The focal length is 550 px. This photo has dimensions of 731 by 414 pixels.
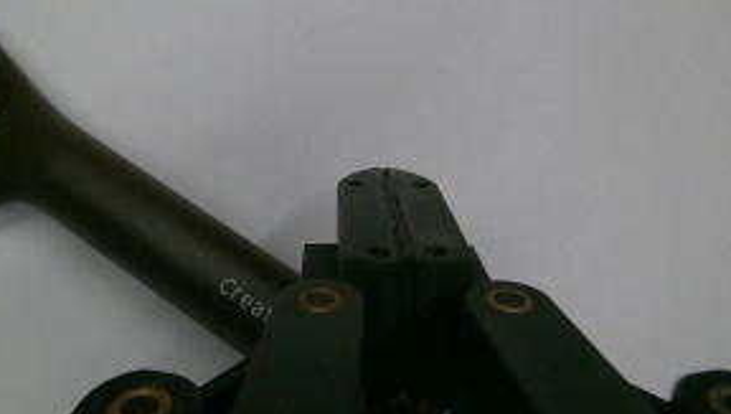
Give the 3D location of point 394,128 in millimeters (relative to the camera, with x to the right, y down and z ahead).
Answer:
(7, -19, 135)

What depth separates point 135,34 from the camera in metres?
0.136

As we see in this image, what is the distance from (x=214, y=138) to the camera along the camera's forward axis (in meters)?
0.128

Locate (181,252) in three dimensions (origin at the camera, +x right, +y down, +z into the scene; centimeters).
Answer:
(-3.0, 0.8, 9.0)

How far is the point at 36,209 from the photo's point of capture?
0.116 m

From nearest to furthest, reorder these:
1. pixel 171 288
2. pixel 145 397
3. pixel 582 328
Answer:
pixel 145 397 → pixel 171 288 → pixel 582 328

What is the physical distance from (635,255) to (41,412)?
0.431 ft

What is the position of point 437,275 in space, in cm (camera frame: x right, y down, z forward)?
(1.0, 1.0, 7.8)

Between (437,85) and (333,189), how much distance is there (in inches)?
1.57

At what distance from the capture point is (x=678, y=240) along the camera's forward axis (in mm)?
134

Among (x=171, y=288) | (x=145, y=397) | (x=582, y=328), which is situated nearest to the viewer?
(x=145, y=397)

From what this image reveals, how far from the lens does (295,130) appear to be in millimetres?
132

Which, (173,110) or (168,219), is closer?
(168,219)

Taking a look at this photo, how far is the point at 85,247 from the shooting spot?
11.4 cm

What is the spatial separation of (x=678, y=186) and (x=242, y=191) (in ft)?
0.351

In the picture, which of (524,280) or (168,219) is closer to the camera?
(168,219)

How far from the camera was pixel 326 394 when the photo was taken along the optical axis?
5.5cm

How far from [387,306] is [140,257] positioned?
0.142 ft

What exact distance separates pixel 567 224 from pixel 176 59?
103 mm

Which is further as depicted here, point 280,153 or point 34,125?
point 280,153

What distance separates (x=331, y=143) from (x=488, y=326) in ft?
0.242

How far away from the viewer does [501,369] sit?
0.062 meters

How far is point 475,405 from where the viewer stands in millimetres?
71
